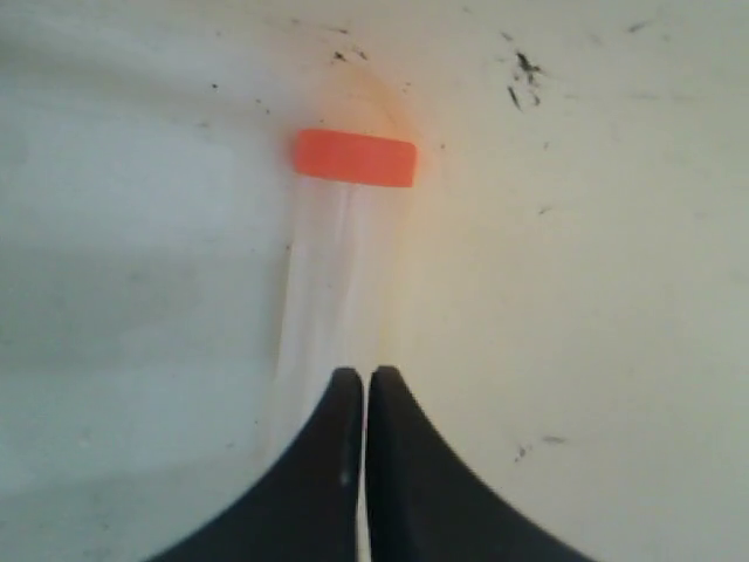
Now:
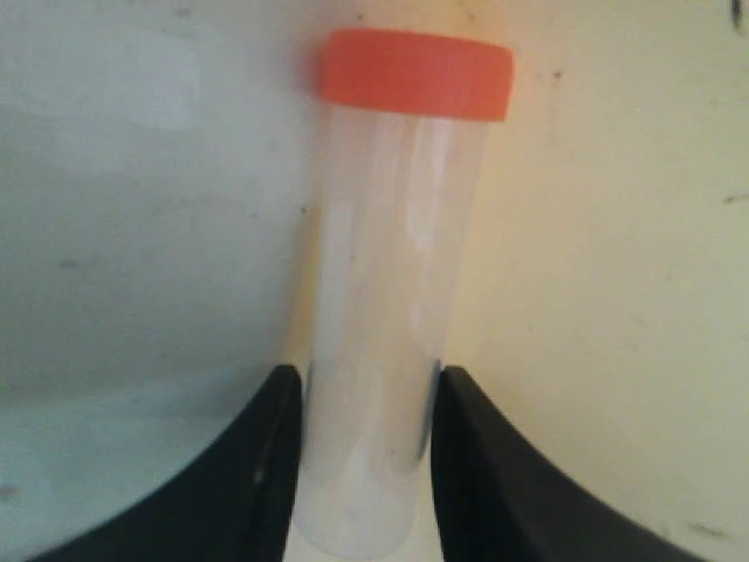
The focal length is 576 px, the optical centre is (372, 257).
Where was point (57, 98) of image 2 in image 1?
[131, 177]
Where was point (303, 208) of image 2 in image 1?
[287, 246]
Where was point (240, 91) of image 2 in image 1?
[241, 170]
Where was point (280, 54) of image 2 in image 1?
[266, 146]
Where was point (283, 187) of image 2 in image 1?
[272, 231]
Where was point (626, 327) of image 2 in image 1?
[500, 308]
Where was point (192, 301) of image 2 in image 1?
[212, 308]
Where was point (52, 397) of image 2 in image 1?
[120, 367]
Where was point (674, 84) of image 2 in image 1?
[501, 145]
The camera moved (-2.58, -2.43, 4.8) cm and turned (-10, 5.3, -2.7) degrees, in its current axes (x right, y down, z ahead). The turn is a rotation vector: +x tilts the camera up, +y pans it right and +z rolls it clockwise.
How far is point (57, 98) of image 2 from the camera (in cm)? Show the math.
Same point in image 1: (131, 177)
Lens distortion: small
Without the rotation = (131, 177) rotated by (10, -5.3, 2.7) degrees = (60, 51)
Shift in y = 51 - 98 = -47 px
Pixels from centre = 51 - 257 = -206 px
Depth = (focal length * move down - pixels from centre * move ahead) / shift = (576 * (-2.43) - (-206) * 4.8) / (-47) = (-1399.68 - (-988.8)) / (-47) = -410.88 / (-47) = 8.7 cm
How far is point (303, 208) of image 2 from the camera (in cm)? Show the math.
Same point in image 1: (287, 246)
Lens distortion: small
Without the rotation = (287, 246) rotated by (10, -5.3, 2.7) degrees = (232, 137)
Shift in x = 232 - 303 = -71 px
Pixels from centre = 232 - 372 = -140 px
Depth = (focal length * move right - pixels from centre * move ahead) / shift = (576 * (-2.58) - (-140) * 4.8) / (-71) = (-1486.08 - (-672)) / (-71) = -814.08 / (-71) = 11.5 cm
